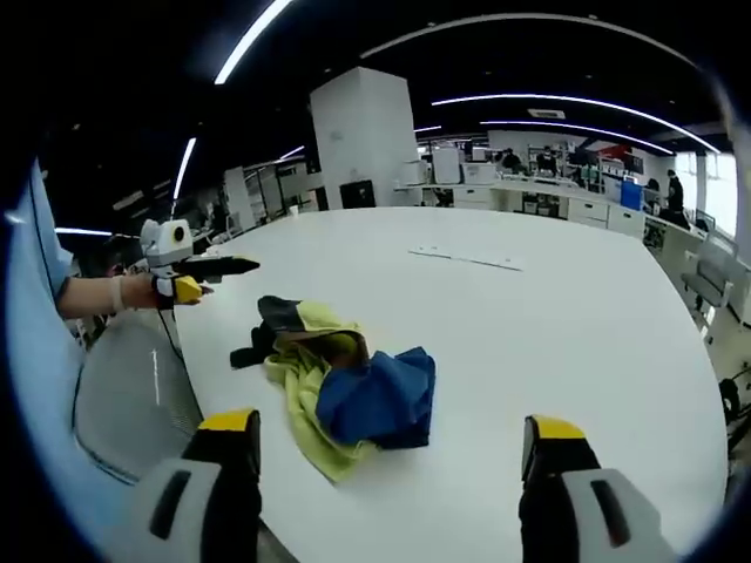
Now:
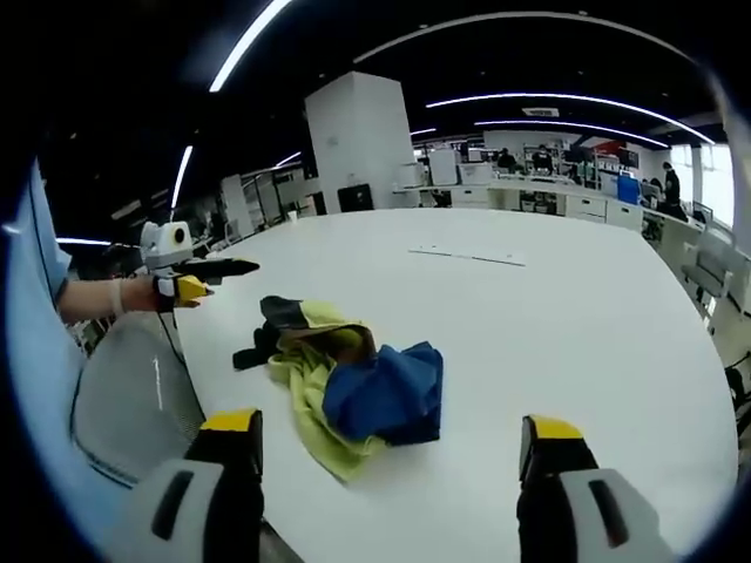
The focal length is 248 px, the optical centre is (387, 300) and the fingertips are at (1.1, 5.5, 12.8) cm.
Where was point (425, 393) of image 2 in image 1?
[416, 400]
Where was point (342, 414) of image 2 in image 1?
[335, 418]
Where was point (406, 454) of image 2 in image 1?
[396, 458]
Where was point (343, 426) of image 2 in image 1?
[335, 430]
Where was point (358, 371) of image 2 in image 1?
[351, 376]
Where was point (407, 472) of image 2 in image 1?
[397, 475]
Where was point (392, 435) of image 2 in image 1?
[383, 440]
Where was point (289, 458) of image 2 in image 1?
[284, 458]
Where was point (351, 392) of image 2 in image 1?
[345, 397]
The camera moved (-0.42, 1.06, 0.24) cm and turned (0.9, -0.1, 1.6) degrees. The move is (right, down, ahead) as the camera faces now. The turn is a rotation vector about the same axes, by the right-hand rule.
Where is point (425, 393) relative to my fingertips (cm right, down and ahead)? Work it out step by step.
Match in image 1: (416, 400)
Lens distortion: too large to triangulate
Depth ~ 18.2 cm
Right of the camera ~ 2.9 cm
Down from the camera ~ 7.3 cm
Offset = (right, down, depth) - fingertips = (2.9, 7.3, 18.2) - (1.1, 5.5, 12.8) = (1.8, 1.8, 5.4) cm
Would the fingertips close on that exact spot? no
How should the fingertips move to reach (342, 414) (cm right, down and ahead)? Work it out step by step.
Match in image 1: (335, 418)
Lens distortion: too large to triangulate
Depth ~ 16.2 cm
Right of the camera ~ -3.3 cm
Down from the camera ~ 8.2 cm
Offset = (right, down, depth) - fingertips = (-3.3, 8.2, 16.2) - (1.1, 5.5, 12.8) = (-4.4, 2.7, 3.4) cm
Would the fingertips close on that exact spot? no
